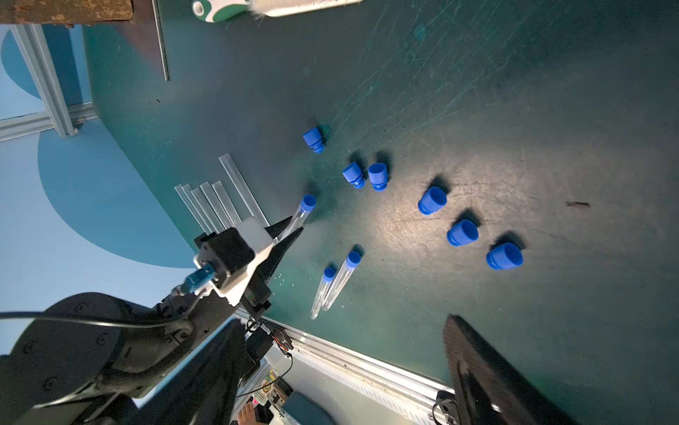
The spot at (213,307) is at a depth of 23 centimetres.
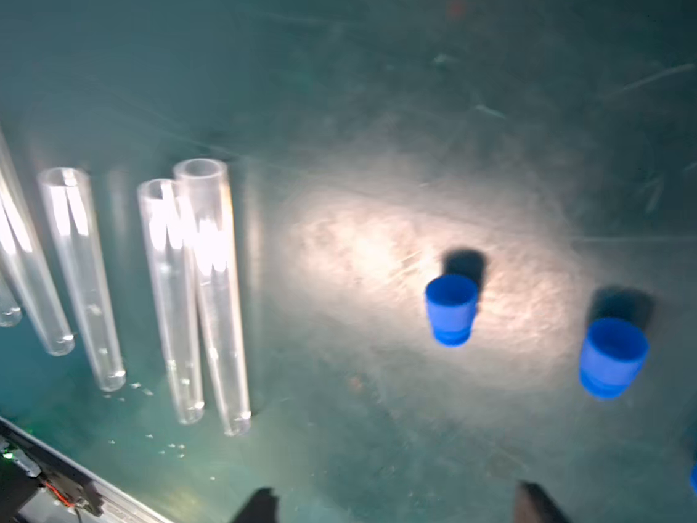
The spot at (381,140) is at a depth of 12 centimetres.
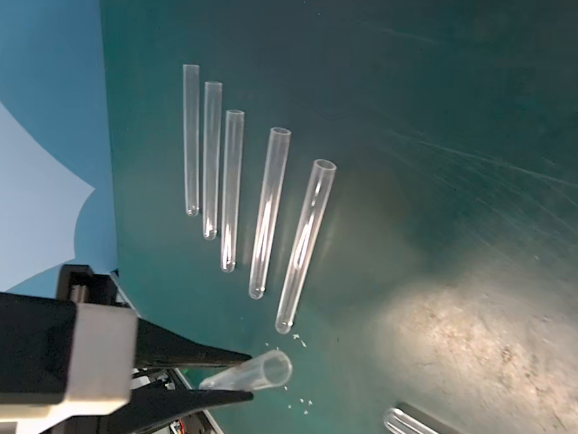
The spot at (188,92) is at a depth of 46 centimetres.
